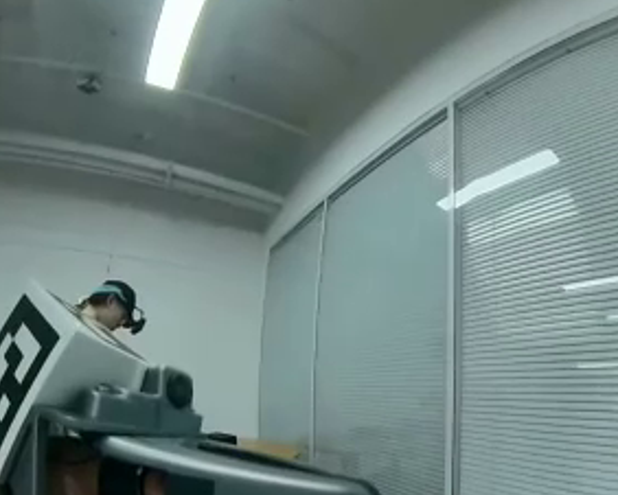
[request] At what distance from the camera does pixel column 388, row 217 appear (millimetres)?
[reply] 1733 mm
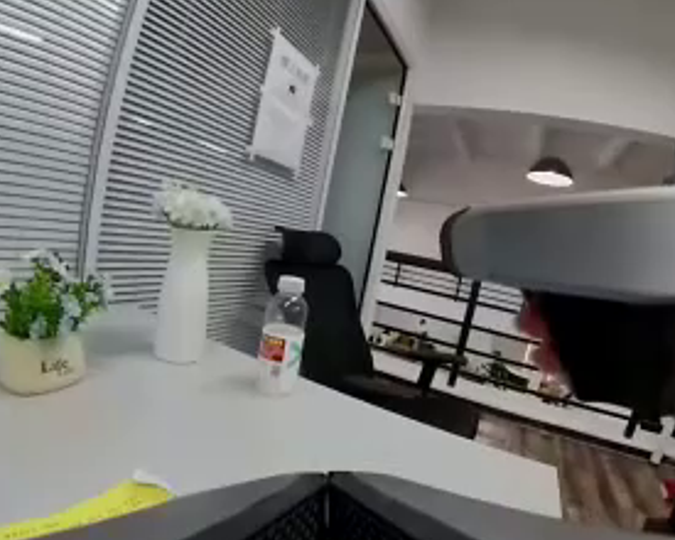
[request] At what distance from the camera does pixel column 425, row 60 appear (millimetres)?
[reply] 2688 mm
